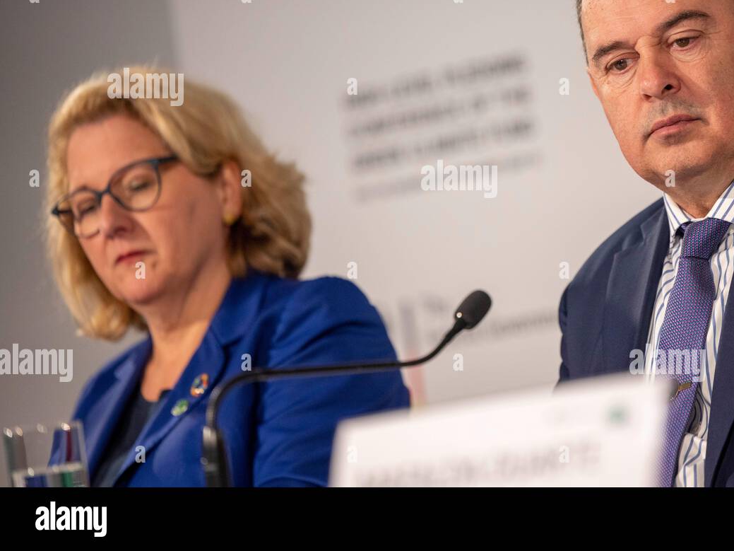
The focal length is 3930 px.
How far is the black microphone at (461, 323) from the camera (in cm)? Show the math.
Opposite edges: (202, 469), (485, 291)
Physical size parallel to the image plane ≈ 27.5 cm
Size in pixels = sqrt((485 - 202)^2 + (469 - 291)^2) = 334 px
Distance from the camera = focal length * physical size / size in pixels = 3930 * 27.5 / 334 = 323.6 cm
